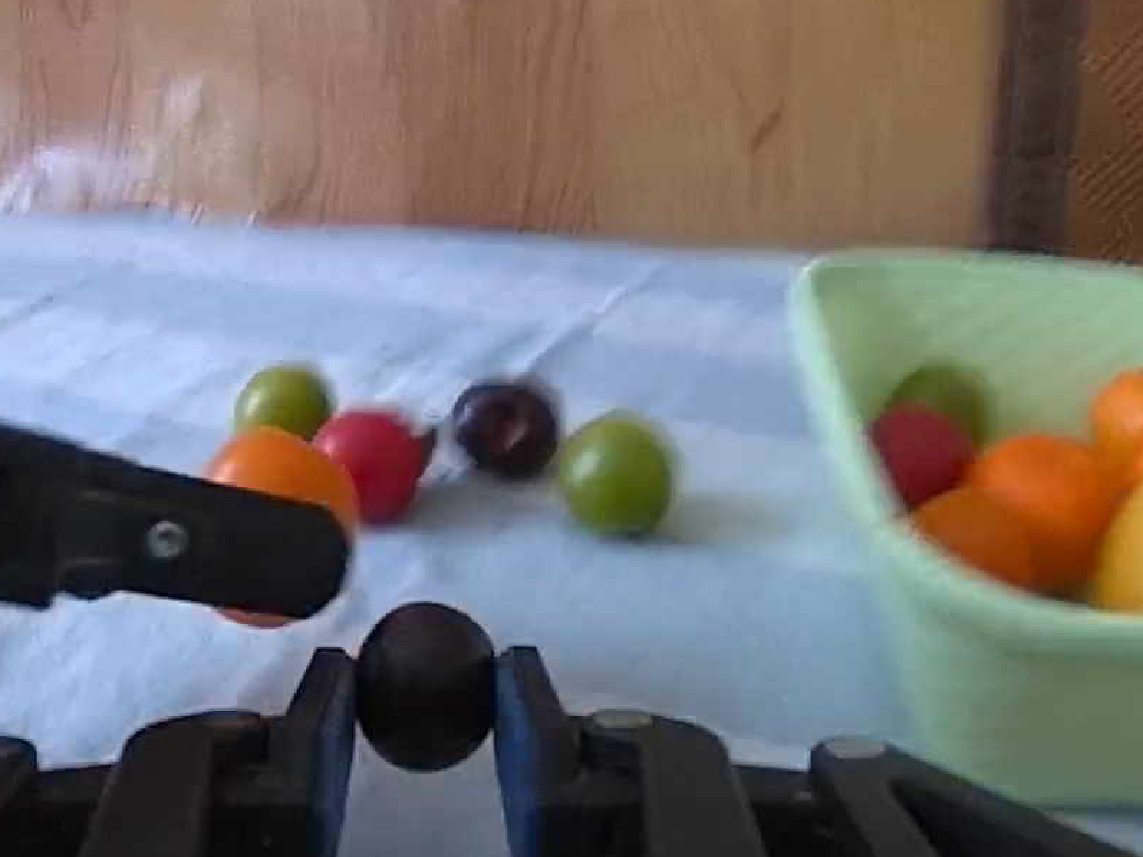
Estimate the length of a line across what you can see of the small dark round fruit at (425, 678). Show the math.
True size ≈ 2.2 cm
Edges: (425, 603), (425, 771)
Size in the image = 771 − 603 = 168 px
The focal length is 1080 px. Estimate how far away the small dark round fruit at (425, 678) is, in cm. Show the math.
Depth = focal length × true size / size in the image = 1080 × 2.2 / 168 = 14.1 cm
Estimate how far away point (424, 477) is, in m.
0.280
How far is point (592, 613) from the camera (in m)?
0.224
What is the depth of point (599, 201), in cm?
48.9
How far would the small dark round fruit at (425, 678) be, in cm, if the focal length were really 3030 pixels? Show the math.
Depth = focal length × true size / size in the image = 3030 × 2.2 / 168 = 39.7 cm
